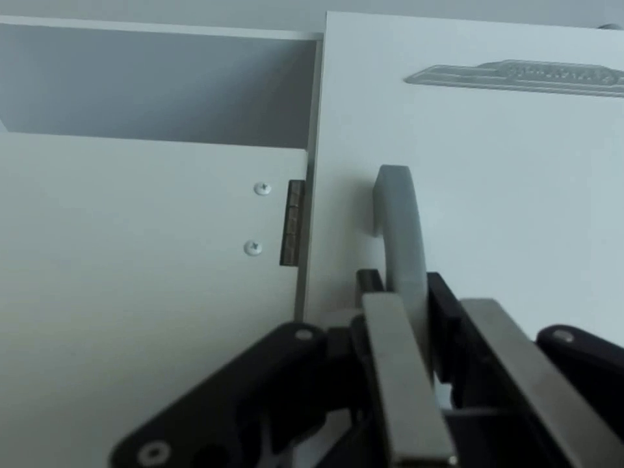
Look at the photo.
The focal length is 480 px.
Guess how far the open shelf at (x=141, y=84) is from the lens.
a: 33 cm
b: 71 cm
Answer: a
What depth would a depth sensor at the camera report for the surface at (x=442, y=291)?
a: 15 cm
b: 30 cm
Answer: a
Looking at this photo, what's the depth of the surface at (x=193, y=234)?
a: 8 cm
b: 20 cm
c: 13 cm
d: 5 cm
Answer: b
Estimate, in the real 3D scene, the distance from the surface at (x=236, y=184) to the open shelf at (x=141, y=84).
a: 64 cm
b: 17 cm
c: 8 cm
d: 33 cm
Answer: b
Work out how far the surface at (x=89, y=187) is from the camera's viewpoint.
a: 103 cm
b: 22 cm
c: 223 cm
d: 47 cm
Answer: b
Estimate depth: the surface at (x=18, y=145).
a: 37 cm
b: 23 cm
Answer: b
